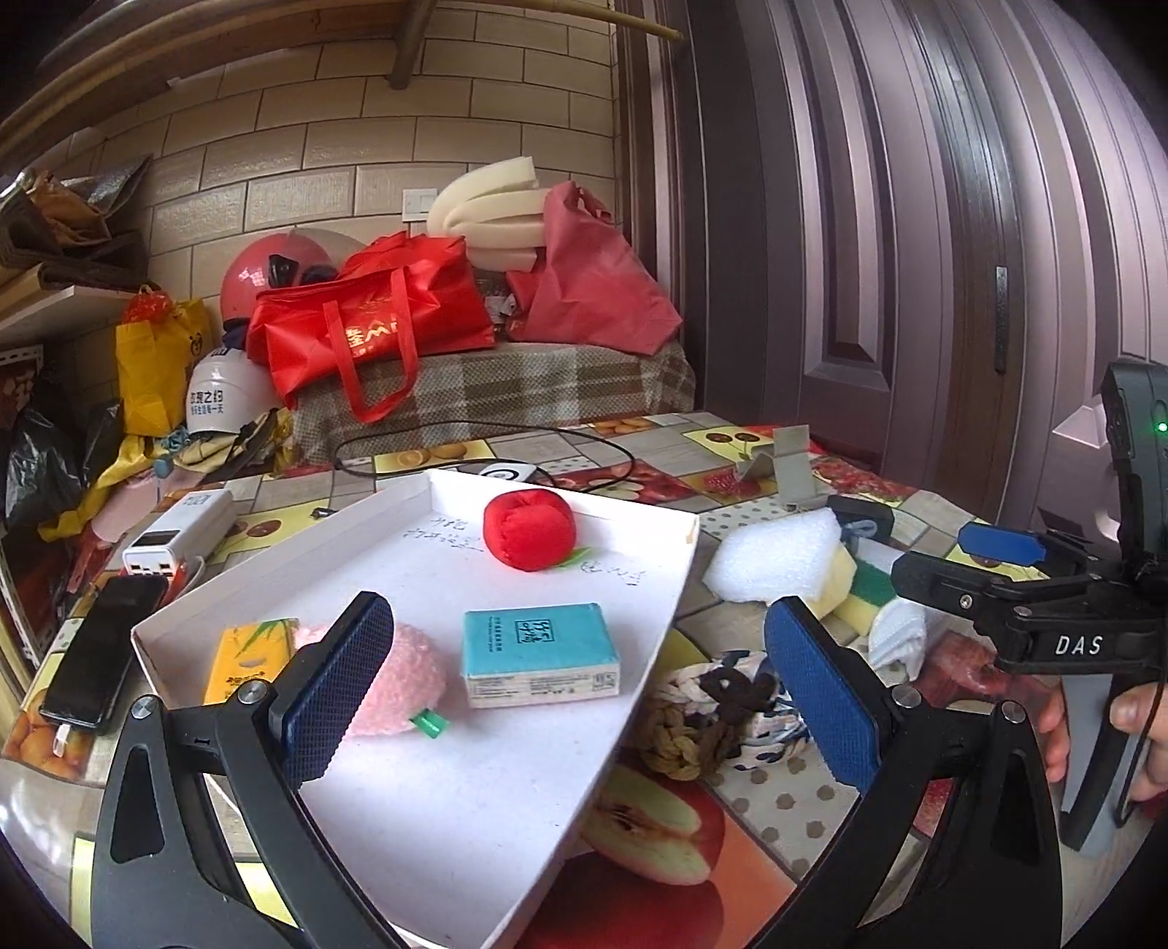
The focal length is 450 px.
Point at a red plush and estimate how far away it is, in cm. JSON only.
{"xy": [530, 528], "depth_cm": 29.7}
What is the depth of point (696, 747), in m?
0.148
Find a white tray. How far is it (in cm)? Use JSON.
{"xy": [409, 840], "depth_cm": 12.2}
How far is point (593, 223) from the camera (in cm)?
72.5
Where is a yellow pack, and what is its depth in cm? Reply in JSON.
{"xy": [245, 658], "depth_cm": 16.5}
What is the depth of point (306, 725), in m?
0.063
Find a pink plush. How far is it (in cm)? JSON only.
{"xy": [406, 676], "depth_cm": 17.2}
